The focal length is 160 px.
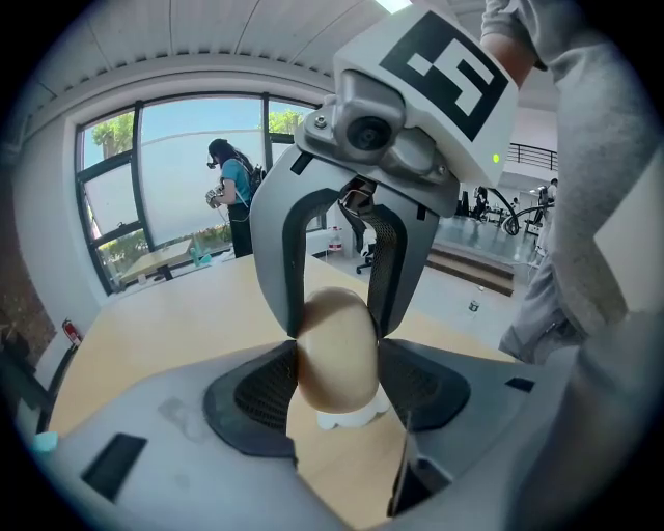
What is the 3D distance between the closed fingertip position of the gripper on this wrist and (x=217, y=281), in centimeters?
59.4

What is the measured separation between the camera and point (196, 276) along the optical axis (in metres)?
0.532

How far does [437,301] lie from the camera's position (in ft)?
5.400

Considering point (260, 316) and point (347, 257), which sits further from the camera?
point (347, 257)

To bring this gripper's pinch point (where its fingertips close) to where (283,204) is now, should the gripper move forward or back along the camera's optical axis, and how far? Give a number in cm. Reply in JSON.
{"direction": "back", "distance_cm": 2.6}

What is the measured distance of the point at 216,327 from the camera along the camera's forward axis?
318mm

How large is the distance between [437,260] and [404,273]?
8.947ft

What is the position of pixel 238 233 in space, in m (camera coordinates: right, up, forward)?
(-0.877, 0.283, 1.264)

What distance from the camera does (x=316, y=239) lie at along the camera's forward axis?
248.3 centimetres

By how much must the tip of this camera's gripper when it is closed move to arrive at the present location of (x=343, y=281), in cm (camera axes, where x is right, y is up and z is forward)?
(1.8, 0.2, 38.5)

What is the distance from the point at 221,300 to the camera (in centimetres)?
41.1

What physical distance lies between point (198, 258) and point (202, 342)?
81.86 inches

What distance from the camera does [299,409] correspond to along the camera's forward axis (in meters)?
0.181

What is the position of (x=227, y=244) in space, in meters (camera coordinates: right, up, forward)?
(-1.572, 0.308, 2.012)

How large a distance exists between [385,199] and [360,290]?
37.6cm

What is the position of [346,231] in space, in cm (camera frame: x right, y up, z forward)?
(16.8, 55.1, 253.0)

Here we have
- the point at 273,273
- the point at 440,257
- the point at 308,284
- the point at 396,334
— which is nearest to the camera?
the point at 273,273

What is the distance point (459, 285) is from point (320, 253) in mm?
2159

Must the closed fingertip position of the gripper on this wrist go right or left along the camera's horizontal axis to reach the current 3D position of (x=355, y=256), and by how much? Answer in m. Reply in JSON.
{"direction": "right", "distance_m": 0.323}

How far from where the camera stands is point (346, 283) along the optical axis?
48.5cm

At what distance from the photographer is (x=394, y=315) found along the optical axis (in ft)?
0.348

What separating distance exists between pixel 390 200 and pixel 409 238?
0.089 feet

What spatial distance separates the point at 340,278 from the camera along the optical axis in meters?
0.513

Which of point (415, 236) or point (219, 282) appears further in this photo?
point (219, 282)

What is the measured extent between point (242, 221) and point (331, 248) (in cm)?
159.7

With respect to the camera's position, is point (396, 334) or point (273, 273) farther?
point (396, 334)

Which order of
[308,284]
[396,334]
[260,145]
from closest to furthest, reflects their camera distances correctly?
[396,334]
[308,284]
[260,145]
